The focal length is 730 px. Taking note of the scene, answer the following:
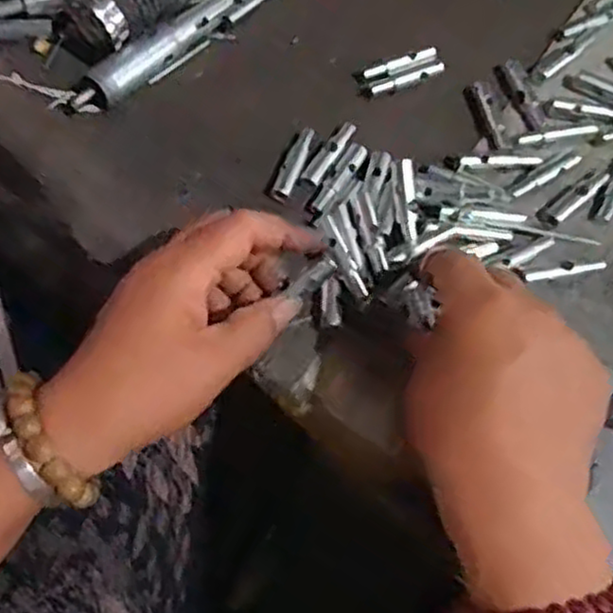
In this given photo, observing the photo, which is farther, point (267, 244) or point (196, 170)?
point (196, 170)

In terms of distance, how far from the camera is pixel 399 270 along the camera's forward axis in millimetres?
416

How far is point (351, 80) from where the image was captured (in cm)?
48.3

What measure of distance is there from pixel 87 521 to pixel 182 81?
288mm

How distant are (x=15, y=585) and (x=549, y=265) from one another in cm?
38.3

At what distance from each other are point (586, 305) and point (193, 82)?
0.901 ft

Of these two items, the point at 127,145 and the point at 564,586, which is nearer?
the point at 564,586

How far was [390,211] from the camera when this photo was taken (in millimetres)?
435

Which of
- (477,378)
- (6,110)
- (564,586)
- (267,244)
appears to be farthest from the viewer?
(6,110)

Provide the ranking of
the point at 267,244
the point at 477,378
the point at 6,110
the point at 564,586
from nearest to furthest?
the point at 564,586
the point at 477,378
the point at 267,244
the point at 6,110

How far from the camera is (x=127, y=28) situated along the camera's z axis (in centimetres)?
43.7

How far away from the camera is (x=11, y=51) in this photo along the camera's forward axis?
1.517ft

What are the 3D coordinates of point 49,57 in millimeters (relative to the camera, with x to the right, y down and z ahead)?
(-165, -159, 459)

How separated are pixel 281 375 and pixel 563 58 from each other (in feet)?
0.95

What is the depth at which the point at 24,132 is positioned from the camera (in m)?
0.44

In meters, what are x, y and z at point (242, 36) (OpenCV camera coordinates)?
(-0.043, -0.177, 0.484)

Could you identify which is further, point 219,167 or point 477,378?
point 219,167

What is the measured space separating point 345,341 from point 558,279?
13.1 cm

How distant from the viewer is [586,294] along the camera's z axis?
1.436 ft

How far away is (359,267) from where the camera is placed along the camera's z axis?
41.1 centimetres

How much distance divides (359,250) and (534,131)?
0.488ft

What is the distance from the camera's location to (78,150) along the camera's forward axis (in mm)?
439

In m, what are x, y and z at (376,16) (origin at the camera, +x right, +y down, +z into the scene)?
(0.045, -0.196, 0.508)
